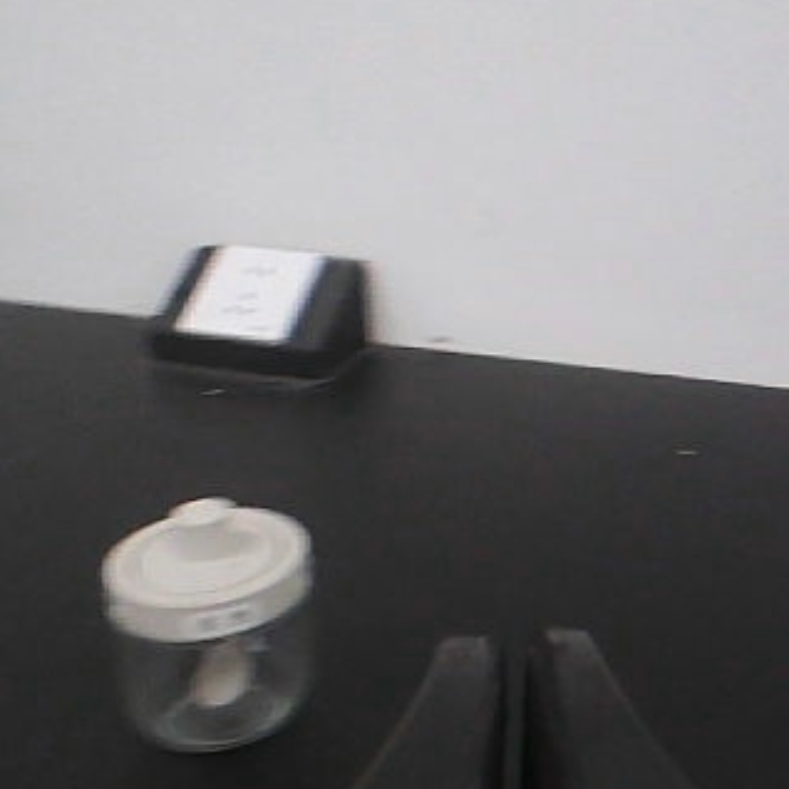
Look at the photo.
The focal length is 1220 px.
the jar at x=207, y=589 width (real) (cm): 8
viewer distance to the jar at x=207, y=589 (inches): 19
